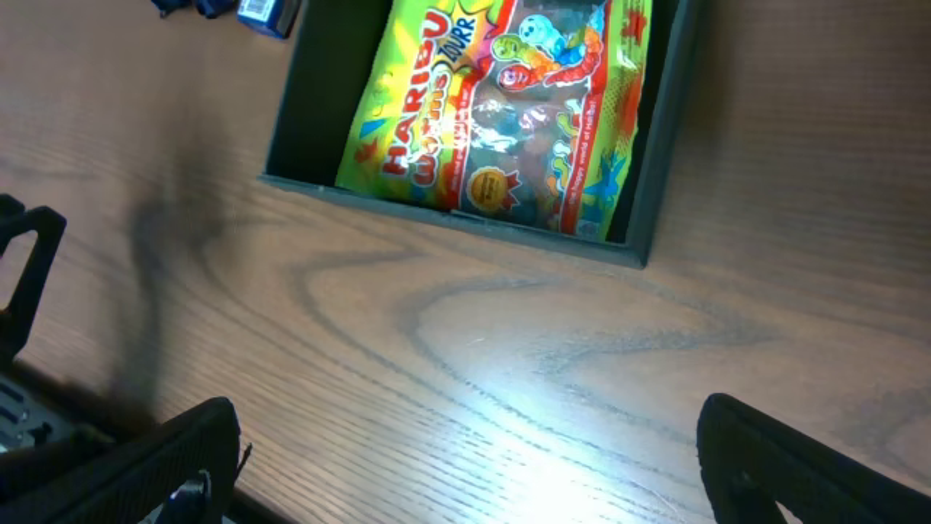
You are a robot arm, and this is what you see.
From the wrist camera view, is the Haribo bag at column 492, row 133 on the gripper's left side?
(A) No
(B) Yes
-> (A)
From the wrist camera view, is the container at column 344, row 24 on the gripper's left side?
(A) No
(B) Yes
-> (B)
How much more forward travel do the fingers need to be level with the Haribo bag?
(A) 20.1 cm
(B) 39.5 cm
-> (A)
Project the fingertip-to-container vector onto the approach axis: how long is it?
(A) 25.0 cm
(B) 50.0 cm
-> (A)
